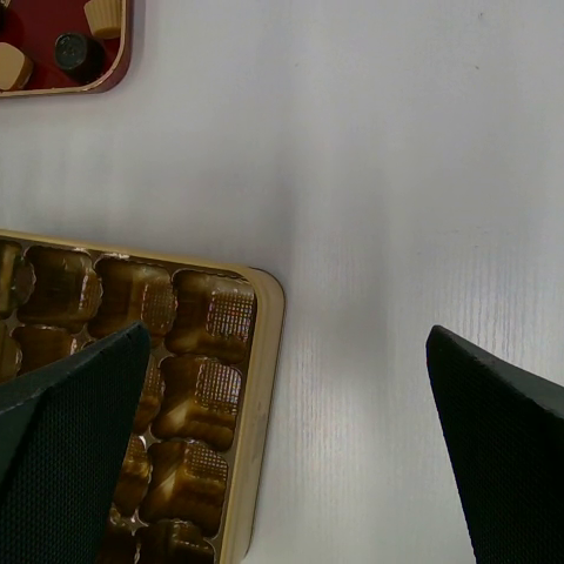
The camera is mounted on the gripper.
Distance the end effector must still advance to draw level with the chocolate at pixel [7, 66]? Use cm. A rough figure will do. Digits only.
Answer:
21
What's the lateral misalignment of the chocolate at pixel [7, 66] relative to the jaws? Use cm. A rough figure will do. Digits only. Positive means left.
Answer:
18
